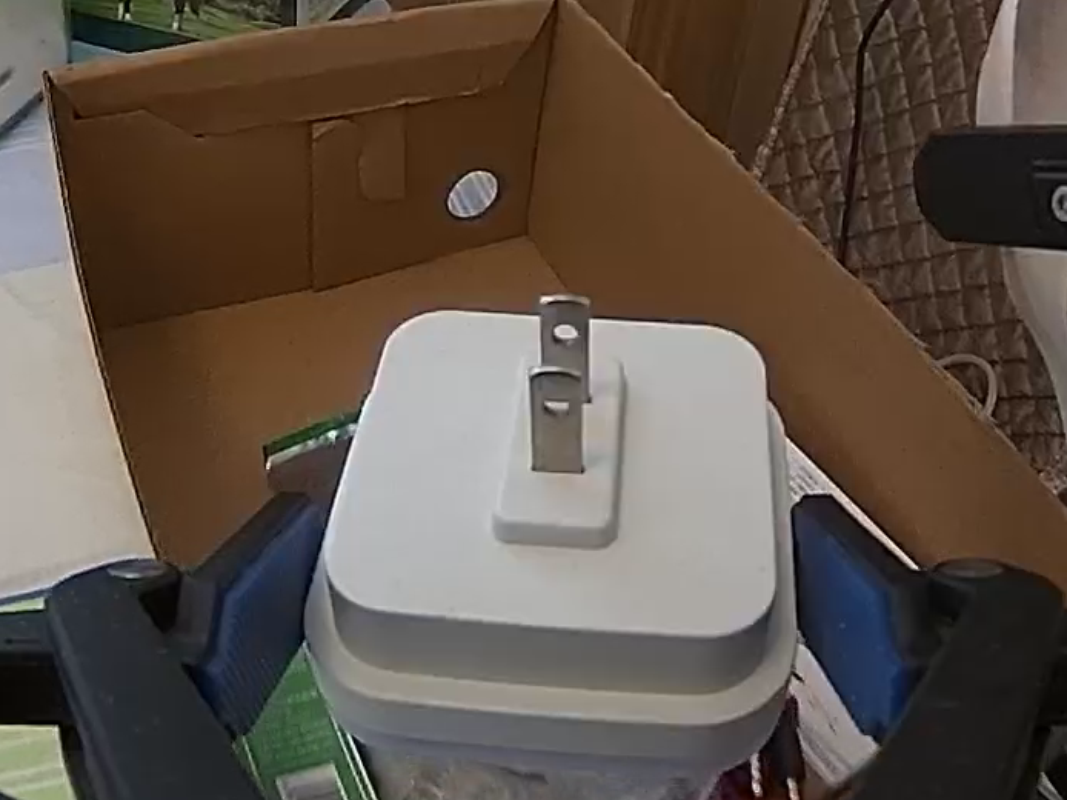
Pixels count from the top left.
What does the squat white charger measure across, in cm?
5.5 cm.

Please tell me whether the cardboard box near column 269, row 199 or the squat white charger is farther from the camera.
The cardboard box.

